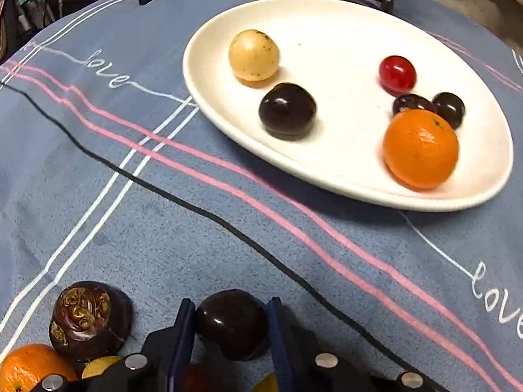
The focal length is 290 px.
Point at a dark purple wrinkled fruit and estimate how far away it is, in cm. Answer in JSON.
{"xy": [232, 318], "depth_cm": 11.4}
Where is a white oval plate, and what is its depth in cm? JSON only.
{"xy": [334, 44], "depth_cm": 21.1}
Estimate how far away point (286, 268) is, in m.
0.139
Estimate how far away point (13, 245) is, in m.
0.156
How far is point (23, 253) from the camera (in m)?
0.154
